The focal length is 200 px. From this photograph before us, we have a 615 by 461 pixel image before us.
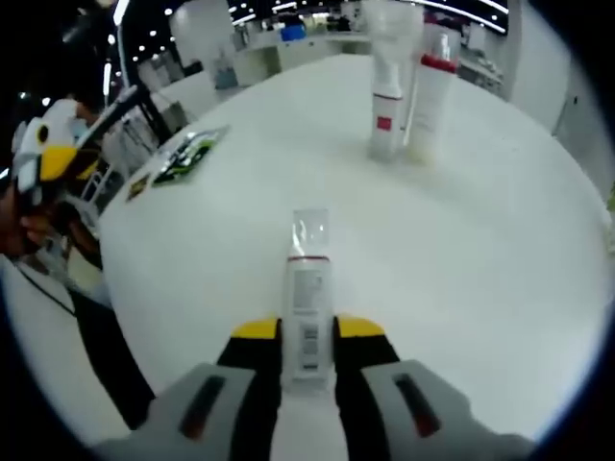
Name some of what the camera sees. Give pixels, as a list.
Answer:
- clear cap (310, 233)

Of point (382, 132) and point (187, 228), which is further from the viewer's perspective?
point (187, 228)

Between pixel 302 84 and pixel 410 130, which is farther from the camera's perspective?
pixel 302 84

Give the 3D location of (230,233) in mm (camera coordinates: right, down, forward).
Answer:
(-78, 5, 188)

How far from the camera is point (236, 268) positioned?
0.547 ft

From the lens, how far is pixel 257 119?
324 millimetres

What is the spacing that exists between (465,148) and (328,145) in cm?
21.2

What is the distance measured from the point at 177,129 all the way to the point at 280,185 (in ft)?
6.70

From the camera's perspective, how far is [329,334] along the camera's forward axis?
0.312 feet

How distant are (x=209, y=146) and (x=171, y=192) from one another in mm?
101

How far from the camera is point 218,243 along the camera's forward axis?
184mm

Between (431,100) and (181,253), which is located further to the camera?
(181,253)

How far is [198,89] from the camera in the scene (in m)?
1.31

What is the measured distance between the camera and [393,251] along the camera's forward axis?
0.15m

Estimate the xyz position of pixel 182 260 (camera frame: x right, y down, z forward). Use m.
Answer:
(-0.133, 0.034, 0.179)

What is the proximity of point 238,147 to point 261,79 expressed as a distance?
3.59 m

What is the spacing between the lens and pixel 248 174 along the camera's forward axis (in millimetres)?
234

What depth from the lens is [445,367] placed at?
0.10 meters
